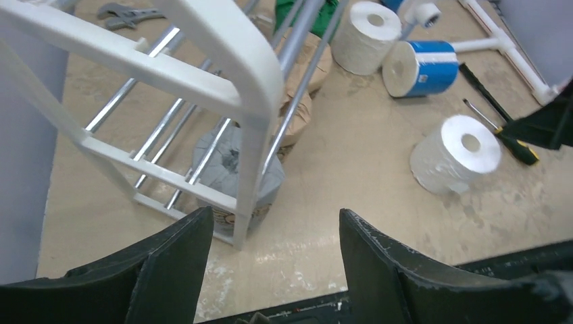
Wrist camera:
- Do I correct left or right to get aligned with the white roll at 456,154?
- right
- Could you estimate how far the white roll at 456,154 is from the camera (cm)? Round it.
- 47 centimeters
